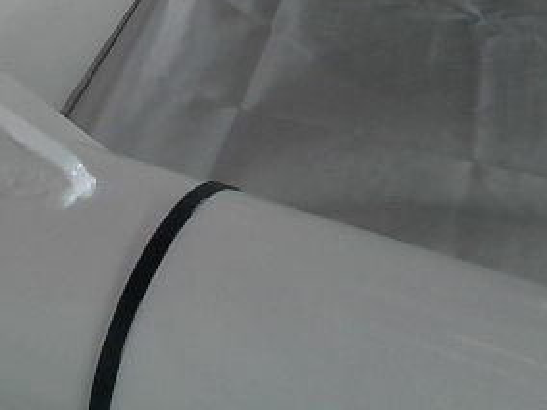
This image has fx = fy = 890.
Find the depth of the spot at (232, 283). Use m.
roughly 0.287 metres
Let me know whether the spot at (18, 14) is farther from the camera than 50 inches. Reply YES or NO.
NO
